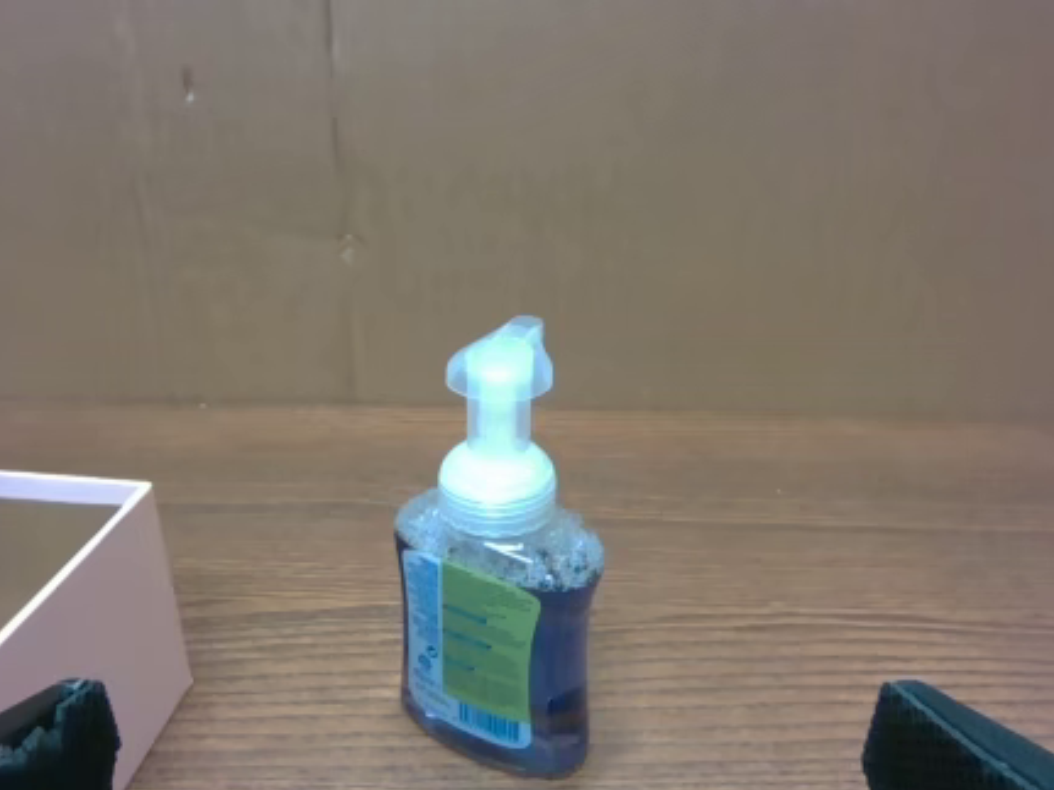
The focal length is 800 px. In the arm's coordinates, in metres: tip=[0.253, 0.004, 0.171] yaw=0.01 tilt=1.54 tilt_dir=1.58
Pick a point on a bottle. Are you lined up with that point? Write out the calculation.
Bottle: pixel (500, 553)
Spot straight below the gripper: below the picture
Gap right in the picture ≈ 0.007 m
Gap up in the picture ≈ 0.160 m
Picture right, in the arm's axes = (cos(yaw), sin(yaw)) = (cos(0.01), sin(0.01)) = (1.000, 0.010)
Picture up, in the arm's axes = (-sin(yaw), cos(yaw)) = (-0.010, 1.000)
Move = gap right × picture right + gap up × picture up = 0.007 × (1.000, 0.010) + 0.160 × (-0.010, 1.000) = (0.005, 0.160) m
Target = tip + move = (0.253, 0.004) + (0.005, 0.160) = (0.258, 0.164) m
Length of the move = √(0.005² + 0.160²) = 0.160 m
Lined up (within 0.02 m)? 0.160 ≥ 0.02, so no
